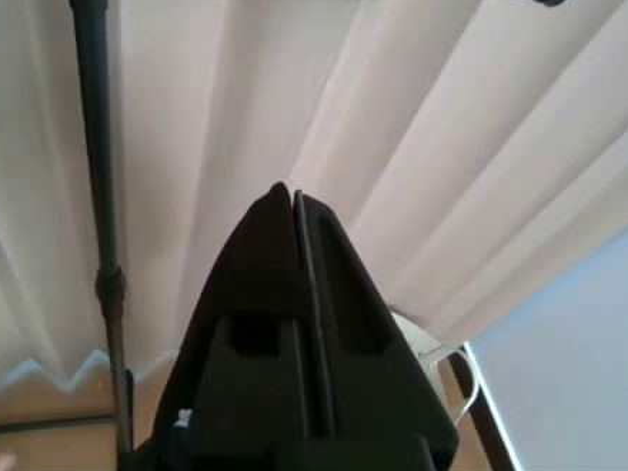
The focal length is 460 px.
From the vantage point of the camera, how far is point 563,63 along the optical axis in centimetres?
68.7

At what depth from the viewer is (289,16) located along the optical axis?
0.504 meters

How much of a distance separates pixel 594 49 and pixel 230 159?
1.722 ft

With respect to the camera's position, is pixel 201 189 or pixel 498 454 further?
pixel 498 454

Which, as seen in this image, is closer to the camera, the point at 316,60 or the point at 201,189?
the point at 316,60

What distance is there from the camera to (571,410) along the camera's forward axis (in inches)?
45.61

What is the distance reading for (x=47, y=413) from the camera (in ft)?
3.568

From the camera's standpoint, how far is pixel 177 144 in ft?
2.077

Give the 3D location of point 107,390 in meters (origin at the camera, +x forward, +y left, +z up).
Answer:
(1.162, 0.543, -0.409)

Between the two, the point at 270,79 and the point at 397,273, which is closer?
the point at 270,79

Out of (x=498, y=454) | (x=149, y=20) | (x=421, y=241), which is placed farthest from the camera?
(x=498, y=454)

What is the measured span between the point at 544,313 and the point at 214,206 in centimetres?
90.9

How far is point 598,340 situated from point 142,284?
989 mm

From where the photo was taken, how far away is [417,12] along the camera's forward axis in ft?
1.801

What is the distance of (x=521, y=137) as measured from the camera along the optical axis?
2.576 feet

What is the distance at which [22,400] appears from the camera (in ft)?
3.566

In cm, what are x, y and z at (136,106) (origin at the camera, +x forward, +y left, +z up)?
(52.0, 20.9, 15.2)

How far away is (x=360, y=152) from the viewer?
69.1 centimetres

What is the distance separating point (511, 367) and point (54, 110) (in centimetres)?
126.7

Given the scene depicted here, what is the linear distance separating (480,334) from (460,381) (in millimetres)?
212

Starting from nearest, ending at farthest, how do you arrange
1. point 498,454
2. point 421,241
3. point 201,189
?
point 201,189, point 421,241, point 498,454

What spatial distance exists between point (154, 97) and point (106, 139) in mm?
230

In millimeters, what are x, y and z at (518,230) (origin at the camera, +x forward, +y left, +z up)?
(1010, -415, 11)
